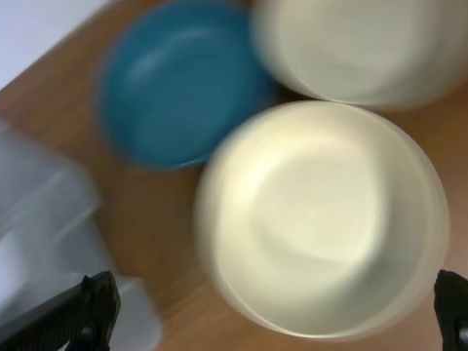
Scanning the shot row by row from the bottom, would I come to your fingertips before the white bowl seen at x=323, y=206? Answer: yes
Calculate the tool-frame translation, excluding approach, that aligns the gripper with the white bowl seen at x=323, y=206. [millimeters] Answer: right: 53; down: 90
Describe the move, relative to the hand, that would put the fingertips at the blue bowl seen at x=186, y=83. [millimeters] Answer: left: 103; up: 12; forward: 326
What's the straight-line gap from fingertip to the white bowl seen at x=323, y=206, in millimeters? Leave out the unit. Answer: 229
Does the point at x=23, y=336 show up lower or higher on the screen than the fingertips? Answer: lower
